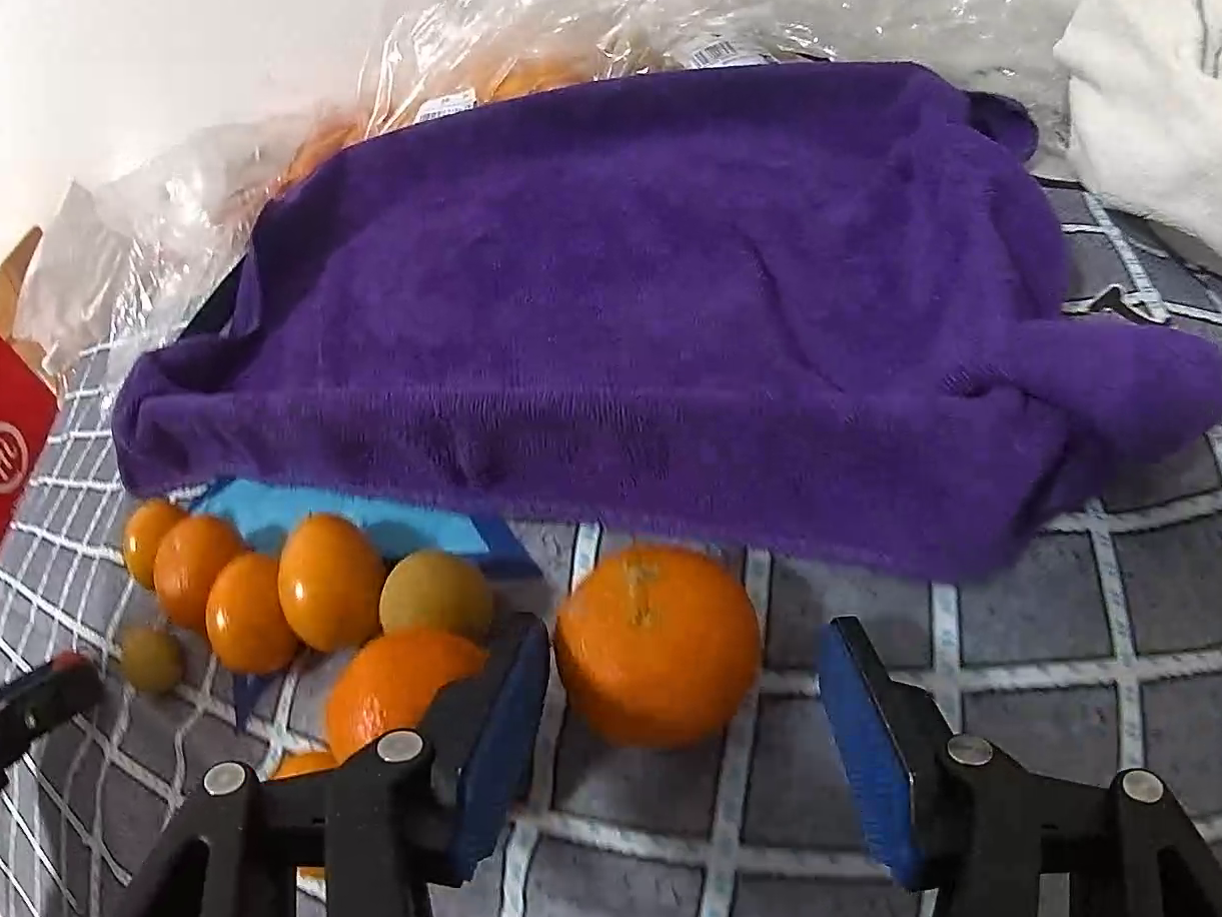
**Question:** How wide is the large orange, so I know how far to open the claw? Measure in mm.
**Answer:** About 39 mm

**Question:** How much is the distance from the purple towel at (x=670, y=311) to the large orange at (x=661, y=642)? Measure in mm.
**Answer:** About 116 mm

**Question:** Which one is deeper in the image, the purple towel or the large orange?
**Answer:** The purple towel

